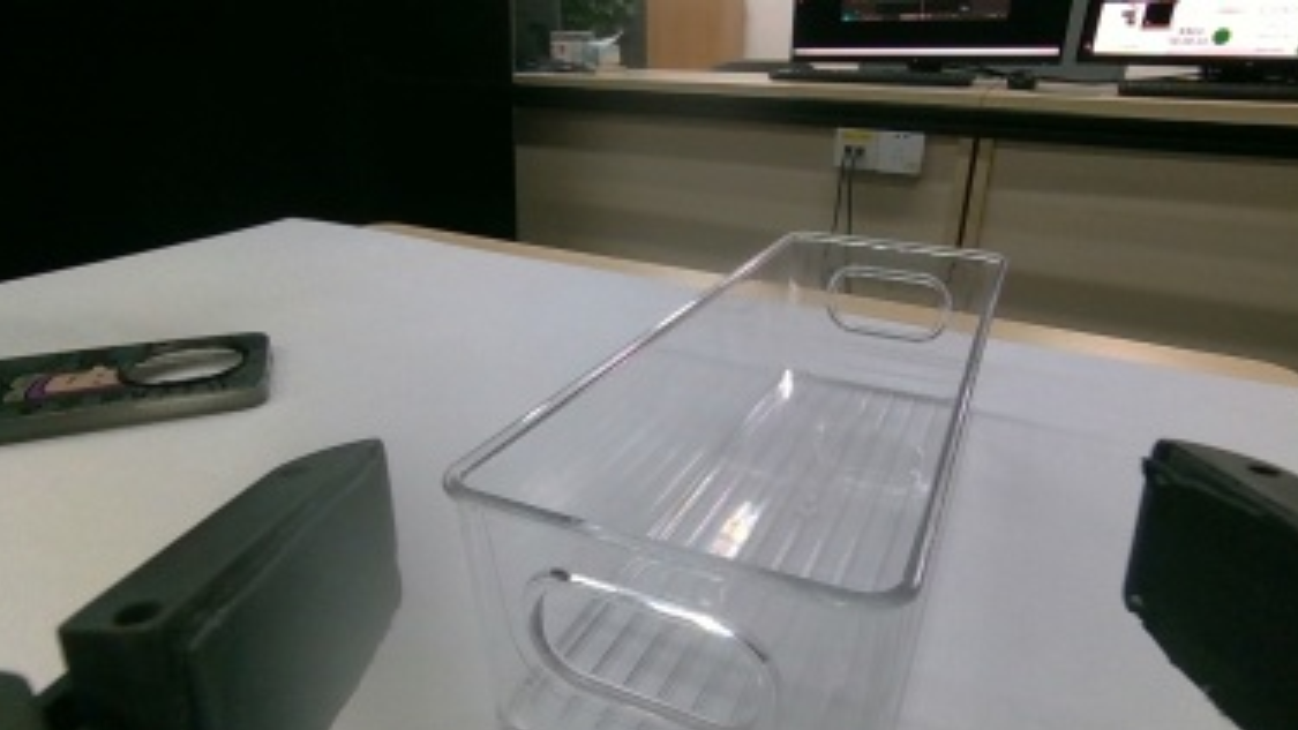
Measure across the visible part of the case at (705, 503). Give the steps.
Actual size: about 9.7 cm
Edges: (479, 449), (930, 558)
Size in pixels = sqrt((930 - 479)^2 + (558 - 449)^2) = 464 px
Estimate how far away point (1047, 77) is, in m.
1.580
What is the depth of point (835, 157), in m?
1.494
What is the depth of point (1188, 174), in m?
1.284
